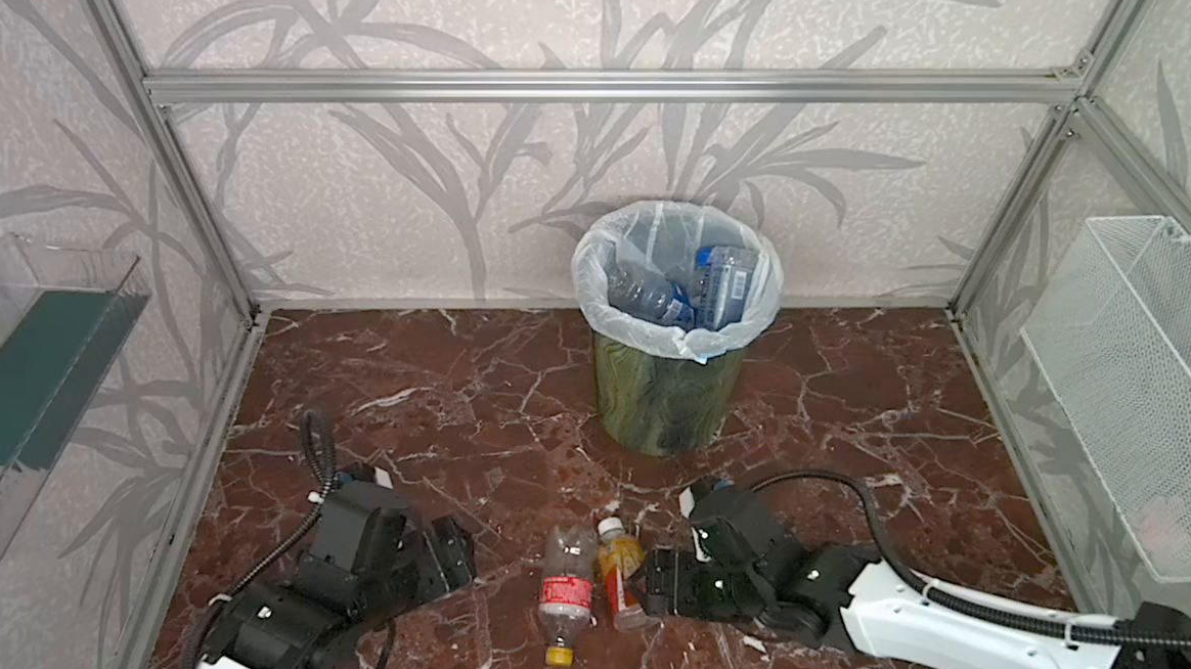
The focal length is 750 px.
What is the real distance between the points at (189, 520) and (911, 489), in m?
0.979
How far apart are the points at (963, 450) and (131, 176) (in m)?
1.190
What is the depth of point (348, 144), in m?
1.059
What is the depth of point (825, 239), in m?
1.198
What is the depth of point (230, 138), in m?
1.047
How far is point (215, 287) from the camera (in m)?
1.199
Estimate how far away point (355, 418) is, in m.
1.102
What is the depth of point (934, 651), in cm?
54.7
